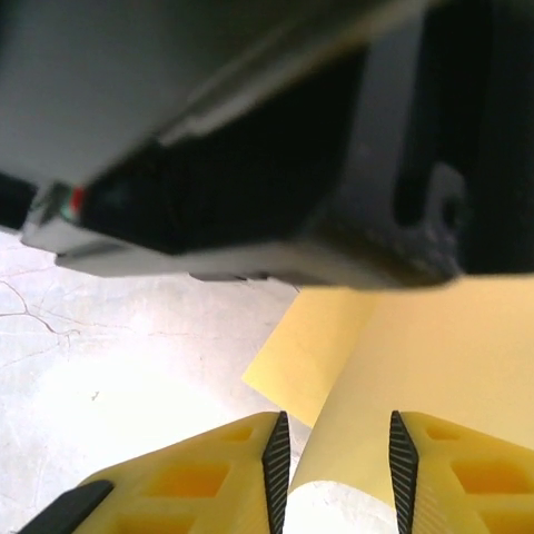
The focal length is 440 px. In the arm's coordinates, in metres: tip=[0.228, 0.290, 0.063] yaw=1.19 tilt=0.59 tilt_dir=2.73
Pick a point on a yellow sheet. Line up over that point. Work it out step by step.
Yellow sheet: pixel (500, 356)
Going straight down, the gripper lands at: (336, 394)
Gap right in the image ≈ 0.054 m
Gap up in the image ≈ 0.012 m
Image right, in the arm's axes = (cos(yaw), sin(yaw)) = (cos(1.19), sin(1.19)) = (0.372, 0.928)
Image up, in the arm's axes = (-sin(yaw), cos(yaw)) = (-0.928, 0.372)
Move = gap right × image right + gap up × image up = 0.054 × (0.372, 0.928) + 0.012 × (-0.928, 0.372) = (0.009, 0.055) m
Goal = tip + move = (0.228, 0.290) + (0.009, 0.055) = (0.237, 0.345) m
Distance to move = √(0.009² + 0.055²) = 0.056 m
Lined up before moving (within 0.02 m)? 0.056 ≥ 0.02, so no
